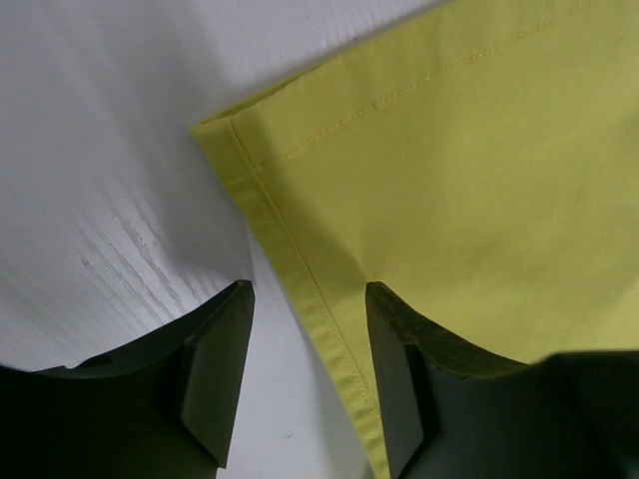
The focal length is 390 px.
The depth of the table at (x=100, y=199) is 4.8 inches.
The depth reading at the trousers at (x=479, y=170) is 5.9 inches.
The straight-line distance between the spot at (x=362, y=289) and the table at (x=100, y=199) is 4.1 inches.
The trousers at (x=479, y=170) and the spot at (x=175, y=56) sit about 4.5 inches from each other.
